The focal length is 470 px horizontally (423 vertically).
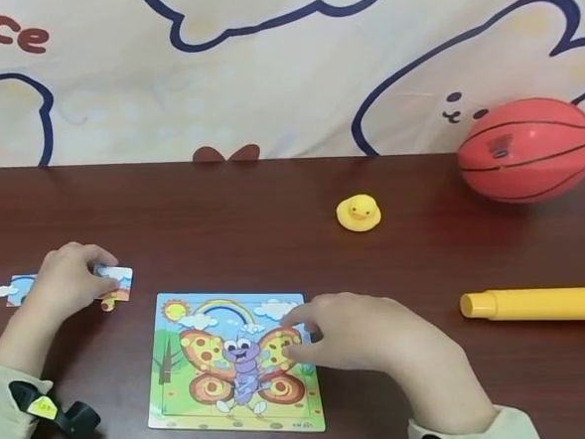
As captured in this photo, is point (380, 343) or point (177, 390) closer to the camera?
point (380, 343)

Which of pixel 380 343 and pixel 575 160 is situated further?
pixel 575 160

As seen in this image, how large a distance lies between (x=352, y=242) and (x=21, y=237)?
37.7 cm

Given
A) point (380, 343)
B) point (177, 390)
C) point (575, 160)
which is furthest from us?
point (575, 160)

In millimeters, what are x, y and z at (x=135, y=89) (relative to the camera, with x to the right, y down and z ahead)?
(-179, -169, 540)

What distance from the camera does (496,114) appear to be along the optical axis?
0.589 meters

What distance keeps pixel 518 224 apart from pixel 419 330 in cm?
37.6

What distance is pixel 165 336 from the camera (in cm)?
42.8

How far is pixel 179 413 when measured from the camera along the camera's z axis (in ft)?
1.244

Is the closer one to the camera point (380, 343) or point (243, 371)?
point (380, 343)

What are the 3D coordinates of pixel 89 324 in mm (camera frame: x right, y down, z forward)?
(-194, 113, 426)

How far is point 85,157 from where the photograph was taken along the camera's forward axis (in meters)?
0.582

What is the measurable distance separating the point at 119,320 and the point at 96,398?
0.088 m

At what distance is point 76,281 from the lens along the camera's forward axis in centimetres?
37.1

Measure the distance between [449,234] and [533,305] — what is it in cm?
13.9

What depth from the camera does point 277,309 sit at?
1.556ft

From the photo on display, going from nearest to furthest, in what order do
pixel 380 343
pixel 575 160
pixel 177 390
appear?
pixel 380 343
pixel 177 390
pixel 575 160

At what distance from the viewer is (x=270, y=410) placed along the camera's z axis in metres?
0.396

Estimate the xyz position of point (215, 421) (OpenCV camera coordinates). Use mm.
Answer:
(-61, 188, 380)

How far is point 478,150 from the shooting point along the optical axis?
1.923 feet

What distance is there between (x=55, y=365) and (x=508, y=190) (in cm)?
50.4

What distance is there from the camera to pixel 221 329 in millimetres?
446

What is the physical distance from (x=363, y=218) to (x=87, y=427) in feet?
1.202
